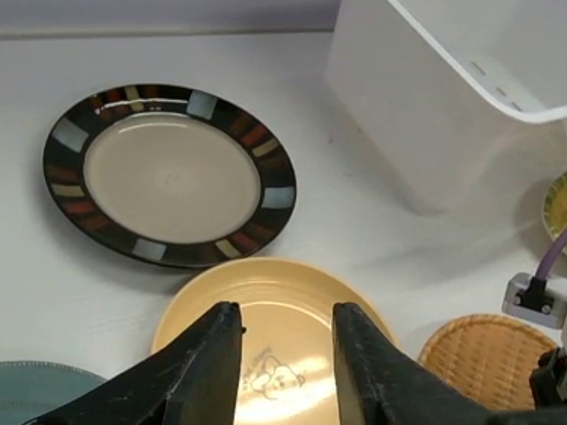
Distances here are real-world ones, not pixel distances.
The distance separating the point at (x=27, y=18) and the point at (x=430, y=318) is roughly 51 centimeters.
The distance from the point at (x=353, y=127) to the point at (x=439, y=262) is 19 centimeters.
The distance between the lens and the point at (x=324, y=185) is 61 centimeters.
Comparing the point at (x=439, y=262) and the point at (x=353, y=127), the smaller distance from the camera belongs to the point at (x=439, y=262).
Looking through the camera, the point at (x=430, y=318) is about 53 centimeters away.
